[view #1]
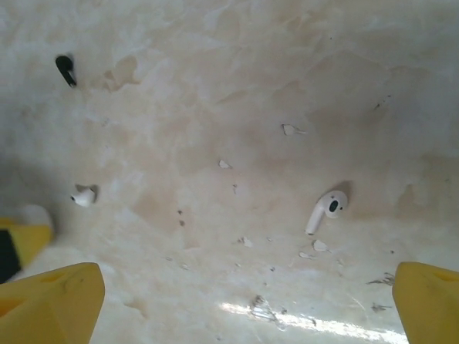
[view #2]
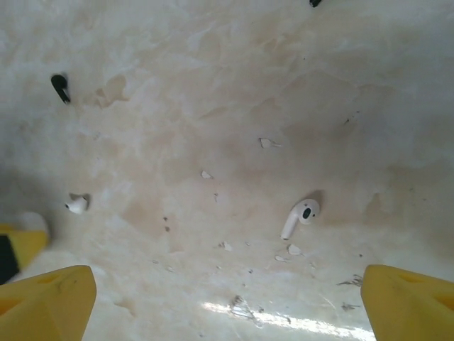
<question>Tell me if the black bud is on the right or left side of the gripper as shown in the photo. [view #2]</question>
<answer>left</answer>
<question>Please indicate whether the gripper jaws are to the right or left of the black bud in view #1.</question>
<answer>right</answer>
